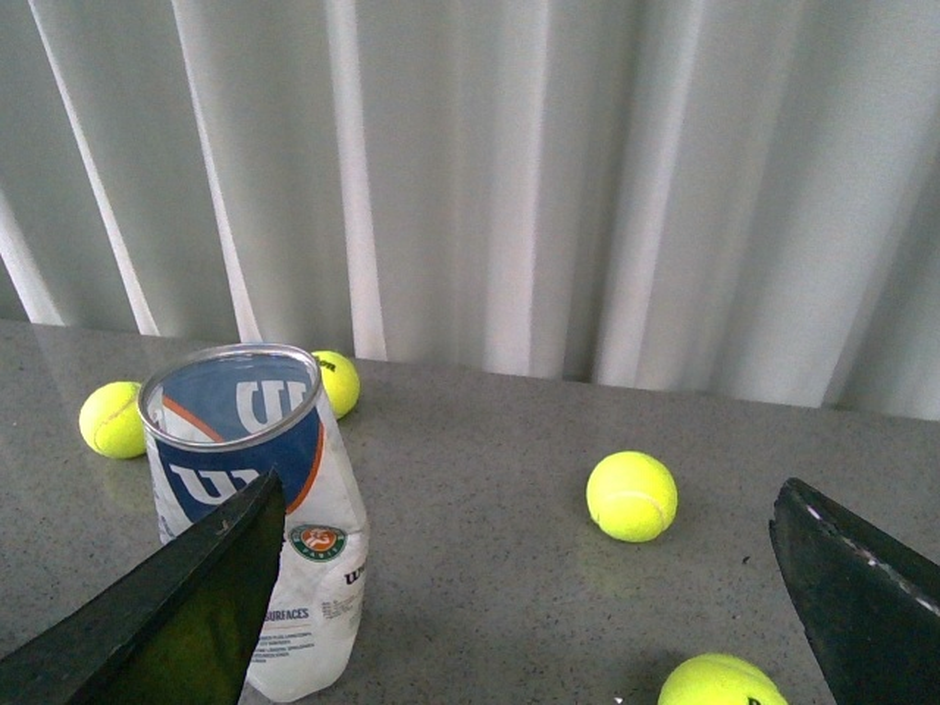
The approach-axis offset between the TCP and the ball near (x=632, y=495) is 242 mm.
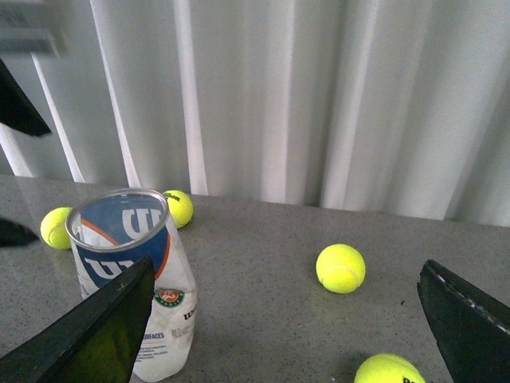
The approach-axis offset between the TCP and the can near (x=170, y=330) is 98 mm.
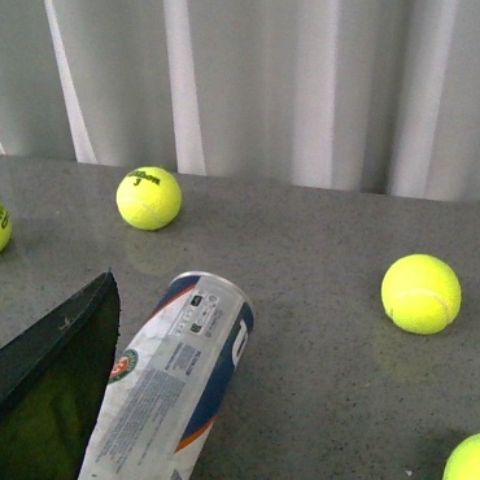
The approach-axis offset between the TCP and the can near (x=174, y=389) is 127 mm.
